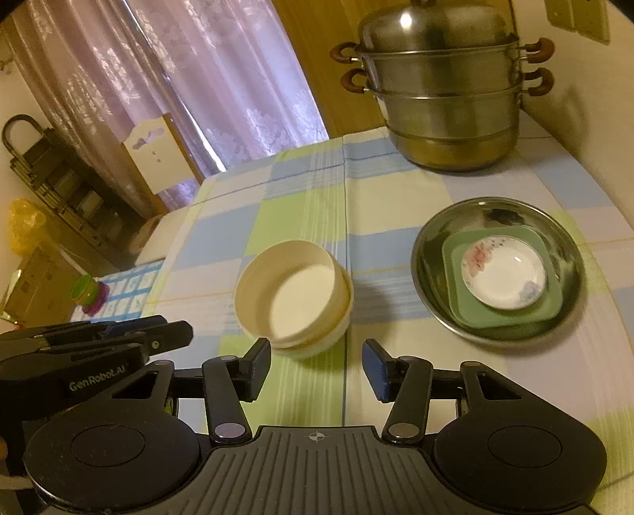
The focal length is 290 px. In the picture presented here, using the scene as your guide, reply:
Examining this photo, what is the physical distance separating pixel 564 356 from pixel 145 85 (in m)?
1.932

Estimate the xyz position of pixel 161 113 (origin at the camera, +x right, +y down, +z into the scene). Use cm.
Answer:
(-88.0, -91.9, 134.9)

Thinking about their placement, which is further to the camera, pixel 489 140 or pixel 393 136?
pixel 393 136

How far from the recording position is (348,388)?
0.976ft

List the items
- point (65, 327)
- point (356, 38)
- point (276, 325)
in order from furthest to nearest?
point (356, 38) > point (276, 325) > point (65, 327)

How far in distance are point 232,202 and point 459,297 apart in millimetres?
503

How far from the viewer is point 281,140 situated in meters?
1.548

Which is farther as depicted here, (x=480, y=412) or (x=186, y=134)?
(x=186, y=134)

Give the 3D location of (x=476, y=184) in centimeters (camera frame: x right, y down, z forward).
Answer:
(26.1, -14.5, 41.2)

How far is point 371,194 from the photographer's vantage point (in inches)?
18.96

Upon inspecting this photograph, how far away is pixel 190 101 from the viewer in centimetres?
133.3

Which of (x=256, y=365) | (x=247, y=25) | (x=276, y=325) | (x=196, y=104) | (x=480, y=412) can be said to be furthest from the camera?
(x=196, y=104)

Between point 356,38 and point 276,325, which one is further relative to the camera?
point 356,38

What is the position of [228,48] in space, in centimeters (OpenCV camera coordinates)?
(-43.5, -112.9, 112.0)

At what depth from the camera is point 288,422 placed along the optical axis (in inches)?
11.53

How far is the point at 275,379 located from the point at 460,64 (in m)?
0.476

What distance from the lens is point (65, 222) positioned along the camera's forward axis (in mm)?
1459

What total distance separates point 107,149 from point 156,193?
0.659 meters

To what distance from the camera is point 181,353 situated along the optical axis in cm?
40.5

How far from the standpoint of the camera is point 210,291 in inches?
18.42

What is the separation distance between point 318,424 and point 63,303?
5.255ft

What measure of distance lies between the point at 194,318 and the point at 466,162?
0.501 meters

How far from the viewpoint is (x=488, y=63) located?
0.275m
